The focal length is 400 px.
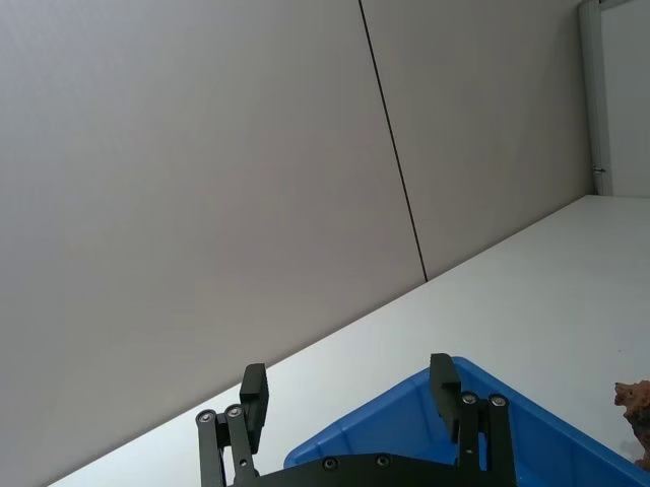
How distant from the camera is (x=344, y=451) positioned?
0.320 m

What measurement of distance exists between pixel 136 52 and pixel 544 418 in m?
0.512

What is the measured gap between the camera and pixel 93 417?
0.470 m

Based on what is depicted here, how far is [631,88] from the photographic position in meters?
0.668

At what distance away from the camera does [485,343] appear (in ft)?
1.563

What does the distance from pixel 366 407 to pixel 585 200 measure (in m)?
0.688

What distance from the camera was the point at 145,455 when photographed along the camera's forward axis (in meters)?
0.456

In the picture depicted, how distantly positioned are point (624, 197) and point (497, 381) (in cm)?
62.7

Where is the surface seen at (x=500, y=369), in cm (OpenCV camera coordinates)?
(18.7, 14.3, 42.9)

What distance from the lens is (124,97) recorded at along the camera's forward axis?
43.6 centimetres

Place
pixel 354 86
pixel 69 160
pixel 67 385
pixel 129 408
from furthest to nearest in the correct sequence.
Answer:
pixel 354 86 > pixel 129 408 > pixel 67 385 > pixel 69 160

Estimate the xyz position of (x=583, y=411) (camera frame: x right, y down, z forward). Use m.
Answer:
(0.230, 0.156, 0.354)

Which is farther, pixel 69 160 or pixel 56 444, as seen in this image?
pixel 56 444

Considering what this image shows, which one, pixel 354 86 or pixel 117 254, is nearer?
pixel 117 254

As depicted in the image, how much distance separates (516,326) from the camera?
0.490 m

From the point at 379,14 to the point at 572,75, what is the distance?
1.350ft

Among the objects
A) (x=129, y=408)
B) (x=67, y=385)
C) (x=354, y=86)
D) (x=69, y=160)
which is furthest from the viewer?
(x=354, y=86)

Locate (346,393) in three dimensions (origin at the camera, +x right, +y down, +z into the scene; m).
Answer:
(0.023, 0.181, 0.464)

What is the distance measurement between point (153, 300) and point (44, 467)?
0.220 metres

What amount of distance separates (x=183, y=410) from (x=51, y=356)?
170 millimetres

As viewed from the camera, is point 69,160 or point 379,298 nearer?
point 69,160

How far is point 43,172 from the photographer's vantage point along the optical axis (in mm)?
415

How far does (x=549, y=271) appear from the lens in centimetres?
58.2
